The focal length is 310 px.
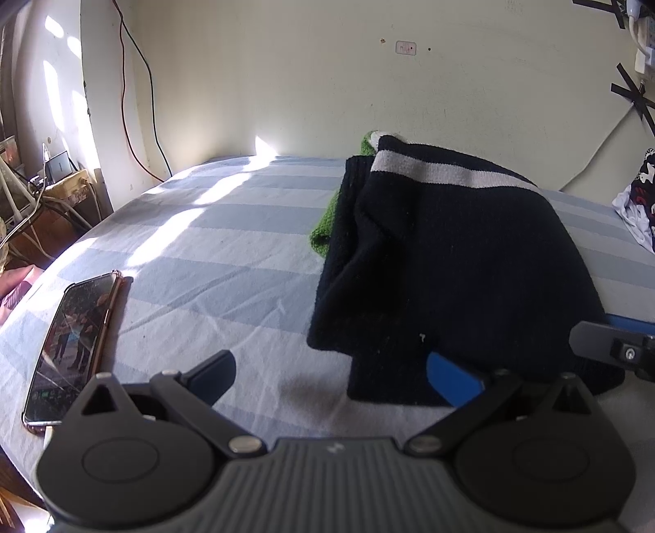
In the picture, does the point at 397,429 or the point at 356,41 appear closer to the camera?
the point at 397,429

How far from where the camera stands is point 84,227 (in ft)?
1.534

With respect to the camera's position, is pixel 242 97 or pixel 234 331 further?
pixel 242 97

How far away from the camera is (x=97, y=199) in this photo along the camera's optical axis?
0.500 meters

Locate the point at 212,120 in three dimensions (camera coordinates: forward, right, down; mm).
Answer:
(533, -256, -332)

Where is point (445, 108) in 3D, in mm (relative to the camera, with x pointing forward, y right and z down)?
(451, 195, -303)

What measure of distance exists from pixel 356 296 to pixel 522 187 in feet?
0.571

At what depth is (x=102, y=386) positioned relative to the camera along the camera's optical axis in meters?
0.075

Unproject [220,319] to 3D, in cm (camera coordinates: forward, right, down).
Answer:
(21.2, -8.5, 2.8)

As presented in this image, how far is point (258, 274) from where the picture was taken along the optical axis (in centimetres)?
25.4

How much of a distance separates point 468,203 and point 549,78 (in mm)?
443

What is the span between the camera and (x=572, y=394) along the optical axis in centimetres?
6.9

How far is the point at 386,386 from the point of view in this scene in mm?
158

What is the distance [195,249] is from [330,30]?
43.7 cm

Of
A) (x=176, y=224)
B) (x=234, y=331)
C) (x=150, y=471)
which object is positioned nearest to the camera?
(x=150, y=471)

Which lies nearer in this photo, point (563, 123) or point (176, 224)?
point (176, 224)

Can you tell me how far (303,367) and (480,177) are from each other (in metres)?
0.200

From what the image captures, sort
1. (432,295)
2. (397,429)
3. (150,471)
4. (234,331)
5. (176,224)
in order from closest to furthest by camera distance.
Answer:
(150,471) → (397,429) → (432,295) → (234,331) → (176,224)

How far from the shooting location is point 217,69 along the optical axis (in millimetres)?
460

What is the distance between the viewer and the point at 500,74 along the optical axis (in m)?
0.382

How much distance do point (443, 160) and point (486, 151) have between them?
1.155 ft

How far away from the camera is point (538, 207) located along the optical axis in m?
0.191

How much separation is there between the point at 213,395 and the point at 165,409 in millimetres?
38
